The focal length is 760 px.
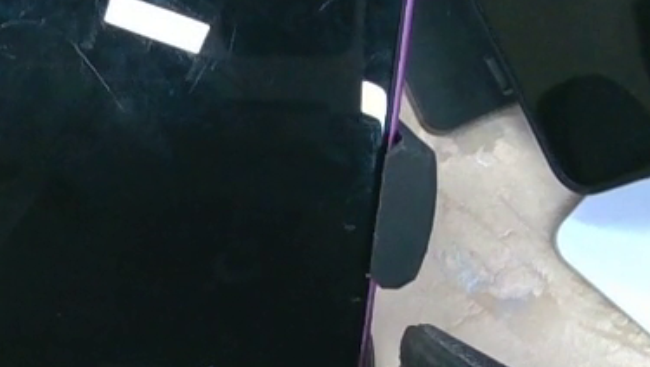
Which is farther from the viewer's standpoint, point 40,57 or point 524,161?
point 524,161

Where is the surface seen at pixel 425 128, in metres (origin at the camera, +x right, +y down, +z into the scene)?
(0.039, -0.022, 0.323)

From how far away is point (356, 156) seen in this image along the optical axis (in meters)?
0.125

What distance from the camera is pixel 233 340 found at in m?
0.130

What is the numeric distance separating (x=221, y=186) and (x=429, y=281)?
0.203m

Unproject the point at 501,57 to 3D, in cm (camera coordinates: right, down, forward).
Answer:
(6.0, -4.3, 28.4)

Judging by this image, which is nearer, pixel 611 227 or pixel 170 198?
pixel 170 198

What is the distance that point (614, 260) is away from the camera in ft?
1.033

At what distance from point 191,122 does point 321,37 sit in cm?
2.4

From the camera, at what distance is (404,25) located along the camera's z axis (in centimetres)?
12.1

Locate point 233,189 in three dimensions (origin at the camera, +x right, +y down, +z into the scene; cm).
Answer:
(-1.5, 0.1, 12.4)

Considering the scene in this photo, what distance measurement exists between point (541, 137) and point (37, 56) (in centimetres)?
20.5

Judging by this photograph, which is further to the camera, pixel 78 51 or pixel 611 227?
pixel 611 227

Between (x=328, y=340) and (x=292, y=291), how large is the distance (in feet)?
0.037

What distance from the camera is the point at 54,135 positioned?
0.388 feet

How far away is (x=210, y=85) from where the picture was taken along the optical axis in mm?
119

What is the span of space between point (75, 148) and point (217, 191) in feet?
0.080

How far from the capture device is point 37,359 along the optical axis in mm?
127

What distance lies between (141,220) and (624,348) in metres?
0.250

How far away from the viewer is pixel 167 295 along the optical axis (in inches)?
4.99

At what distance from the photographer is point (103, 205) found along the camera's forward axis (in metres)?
0.122
